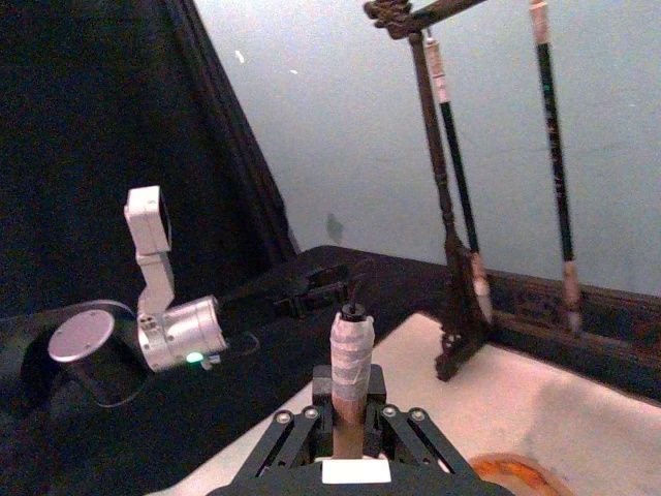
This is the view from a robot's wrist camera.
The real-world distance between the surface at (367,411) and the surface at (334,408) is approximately 1.2 cm.
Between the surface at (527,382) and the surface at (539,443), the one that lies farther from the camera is the surface at (527,382).
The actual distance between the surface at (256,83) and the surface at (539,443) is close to 82.7 cm.
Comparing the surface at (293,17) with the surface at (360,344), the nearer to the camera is the surface at (360,344).
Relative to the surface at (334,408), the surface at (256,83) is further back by 73.9 cm.
